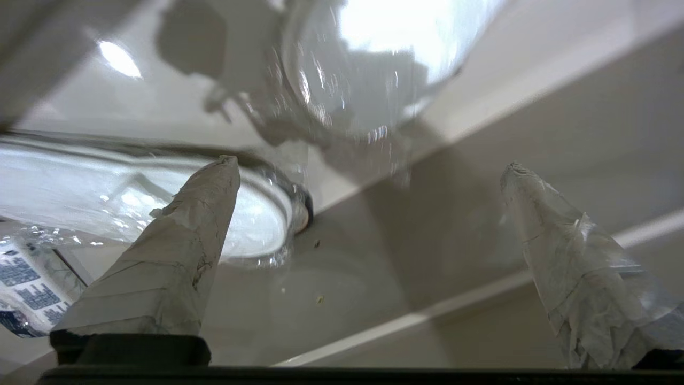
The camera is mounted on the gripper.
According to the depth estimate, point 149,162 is 30.8 cm from the camera.
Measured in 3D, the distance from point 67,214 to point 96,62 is 15.0 cm.
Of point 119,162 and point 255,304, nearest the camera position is point 119,162.
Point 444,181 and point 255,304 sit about 25.8 cm from each other.
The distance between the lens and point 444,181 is 33.2 cm.
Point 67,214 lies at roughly 32.7 cm from the camera.
